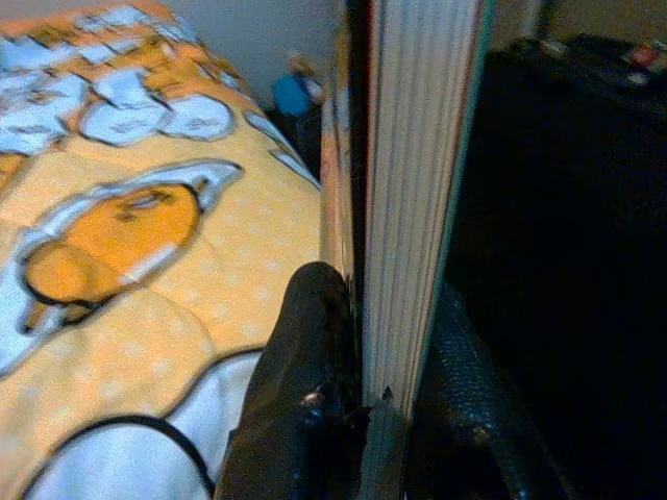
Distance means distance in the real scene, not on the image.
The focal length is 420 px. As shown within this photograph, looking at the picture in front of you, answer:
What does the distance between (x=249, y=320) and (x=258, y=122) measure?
1.116 feet

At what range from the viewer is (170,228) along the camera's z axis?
0.361 meters

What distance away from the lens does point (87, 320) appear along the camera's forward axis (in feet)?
0.967

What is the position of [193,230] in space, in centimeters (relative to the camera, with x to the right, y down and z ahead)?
(-11.9, -1.2, 36.0)

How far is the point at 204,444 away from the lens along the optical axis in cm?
25.5

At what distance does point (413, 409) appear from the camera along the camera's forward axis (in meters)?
0.067

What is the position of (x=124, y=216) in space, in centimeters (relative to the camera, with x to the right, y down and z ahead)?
(-18.4, -2.6, 37.3)

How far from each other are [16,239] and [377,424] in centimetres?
40.2

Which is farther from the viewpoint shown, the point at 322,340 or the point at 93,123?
the point at 93,123

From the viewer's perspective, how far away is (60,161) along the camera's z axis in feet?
1.523

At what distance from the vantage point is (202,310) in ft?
0.994

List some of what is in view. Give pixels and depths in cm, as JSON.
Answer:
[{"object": "book", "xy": [406, 156], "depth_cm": 5.7}]

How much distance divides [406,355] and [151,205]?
36.8 cm

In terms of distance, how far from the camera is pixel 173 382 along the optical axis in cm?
26.9

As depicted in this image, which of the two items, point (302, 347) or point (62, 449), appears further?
point (62, 449)

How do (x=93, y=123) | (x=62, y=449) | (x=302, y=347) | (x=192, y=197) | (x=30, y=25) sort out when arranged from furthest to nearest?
(x=30, y=25)
(x=93, y=123)
(x=192, y=197)
(x=62, y=449)
(x=302, y=347)

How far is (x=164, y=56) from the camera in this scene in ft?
2.420

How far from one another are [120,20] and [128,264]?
0.908 meters
